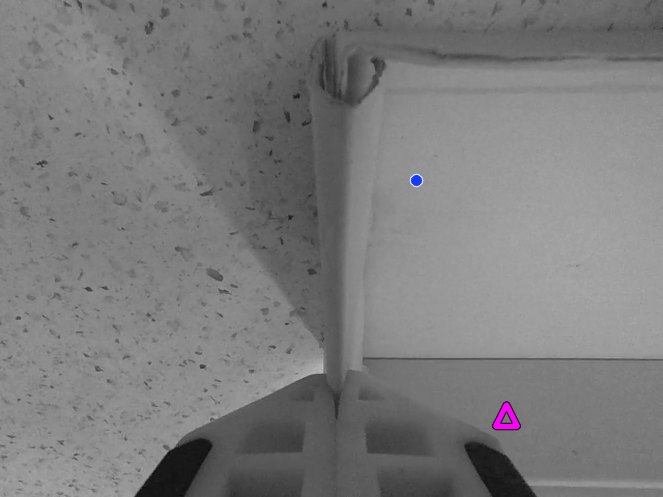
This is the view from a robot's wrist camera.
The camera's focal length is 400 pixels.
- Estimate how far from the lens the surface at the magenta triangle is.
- 4.9 in.
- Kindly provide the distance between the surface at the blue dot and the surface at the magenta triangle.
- 3.1 in.
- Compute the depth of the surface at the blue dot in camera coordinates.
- 4.1 in.
